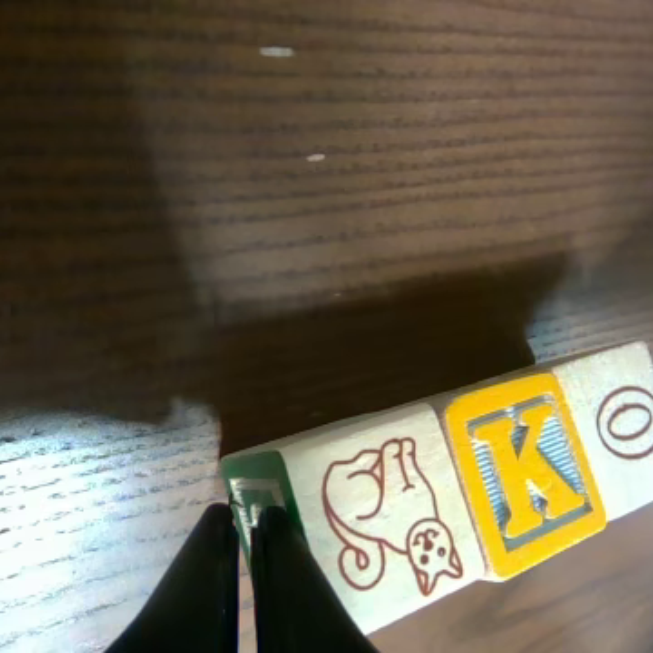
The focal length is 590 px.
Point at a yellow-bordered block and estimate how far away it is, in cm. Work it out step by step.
Position in the image: (523, 468)
Edge pixels: (495, 385), (551, 554)
Size in the image = √((551 − 495)² + (554 − 385)²) = 178 px
True size ≈ 2.8 cm
Distance from the camera = focal length × true size / size in the image = 590 × 2.8 / 178 = 9.3 cm
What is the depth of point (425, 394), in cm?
13.3
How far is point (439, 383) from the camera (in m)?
0.13
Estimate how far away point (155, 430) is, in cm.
10.3
